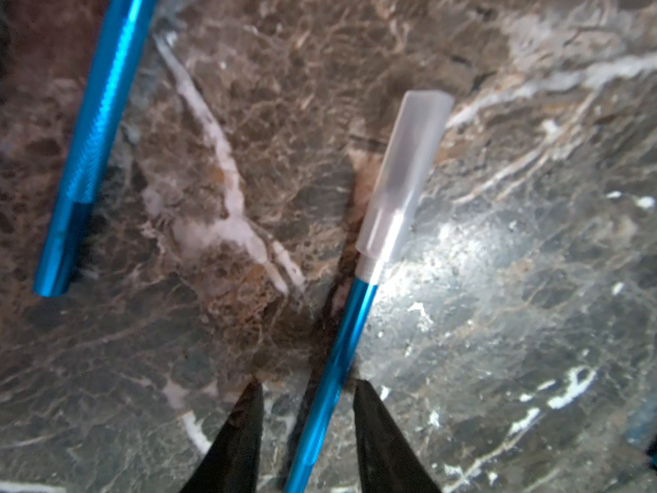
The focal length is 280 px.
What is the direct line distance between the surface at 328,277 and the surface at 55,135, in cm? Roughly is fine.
Around 8 cm.

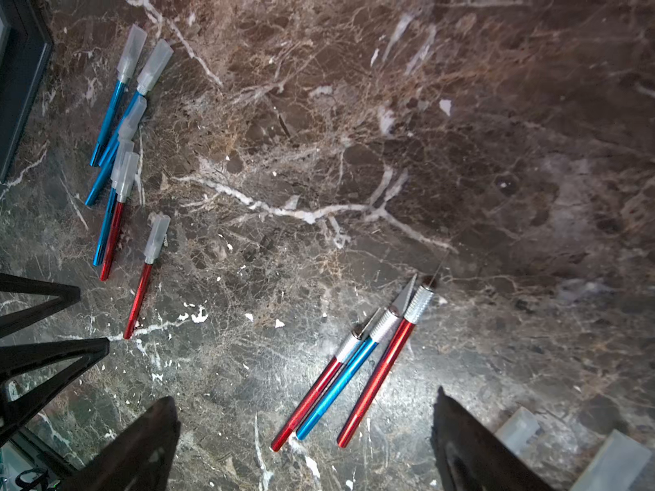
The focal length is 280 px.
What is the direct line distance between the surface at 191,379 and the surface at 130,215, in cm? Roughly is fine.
Around 17 cm.

